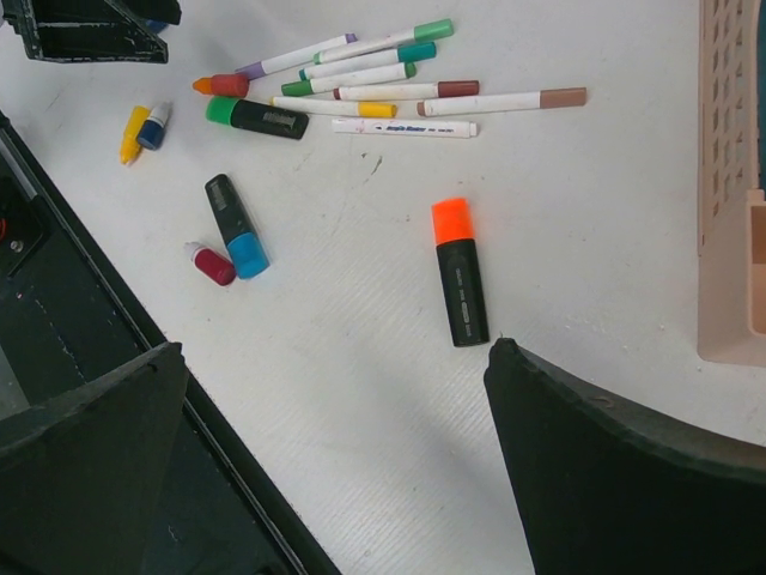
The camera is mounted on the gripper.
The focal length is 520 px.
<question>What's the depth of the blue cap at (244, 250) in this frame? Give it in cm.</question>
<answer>The blue cap at (244, 250) sits about 43.0 cm away.</answer>
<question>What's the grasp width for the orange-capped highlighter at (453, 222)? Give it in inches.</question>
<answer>It's about 1.0 in across.</answer>
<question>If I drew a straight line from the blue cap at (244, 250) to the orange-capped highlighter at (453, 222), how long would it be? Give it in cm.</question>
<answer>Estimated: 17.2 cm.</answer>
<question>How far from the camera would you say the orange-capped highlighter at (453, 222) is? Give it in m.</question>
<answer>Its depth is about 0.366 m.</answer>
